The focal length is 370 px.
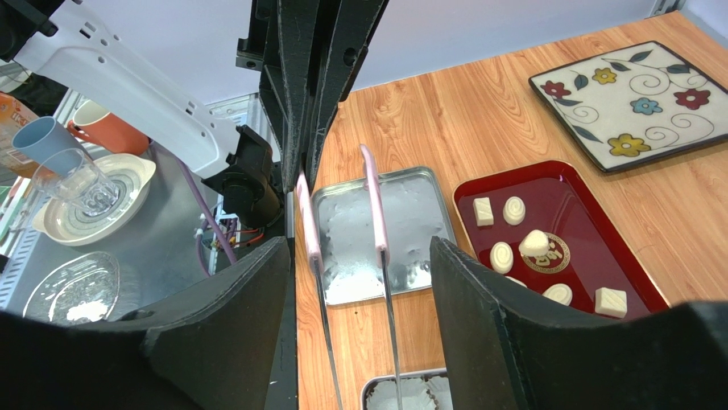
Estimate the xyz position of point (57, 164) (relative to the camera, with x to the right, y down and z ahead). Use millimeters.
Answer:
(-488, -64, 586)

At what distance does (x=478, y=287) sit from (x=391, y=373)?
13.88 inches

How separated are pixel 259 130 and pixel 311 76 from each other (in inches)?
19.78

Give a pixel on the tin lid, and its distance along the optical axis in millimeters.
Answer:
[418,230], 496 millimeters

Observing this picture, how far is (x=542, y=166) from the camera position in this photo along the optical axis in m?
0.50

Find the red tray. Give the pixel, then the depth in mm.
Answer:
(573, 213), 462 mm

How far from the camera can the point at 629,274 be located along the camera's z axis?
1.328 ft

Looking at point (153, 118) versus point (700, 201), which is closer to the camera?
point (153, 118)

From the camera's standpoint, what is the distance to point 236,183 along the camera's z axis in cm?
44.3

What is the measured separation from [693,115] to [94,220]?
3.040ft

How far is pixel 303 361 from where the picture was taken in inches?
16.95

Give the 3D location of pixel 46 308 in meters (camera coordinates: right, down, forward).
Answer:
(-0.461, 0.154, 0.535)

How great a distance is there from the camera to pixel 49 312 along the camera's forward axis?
529mm

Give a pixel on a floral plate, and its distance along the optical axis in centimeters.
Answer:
[632, 102], 53.0 centimeters

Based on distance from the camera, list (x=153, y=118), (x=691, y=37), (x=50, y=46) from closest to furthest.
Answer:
(x=50, y=46), (x=153, y=118), (x=691, y=37)

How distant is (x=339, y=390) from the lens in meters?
0.40

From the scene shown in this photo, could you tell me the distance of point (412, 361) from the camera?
1.335ft

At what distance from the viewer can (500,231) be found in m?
0.47

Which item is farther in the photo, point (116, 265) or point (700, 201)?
point (116, 265)

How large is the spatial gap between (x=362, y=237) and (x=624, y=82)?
1.526 feet
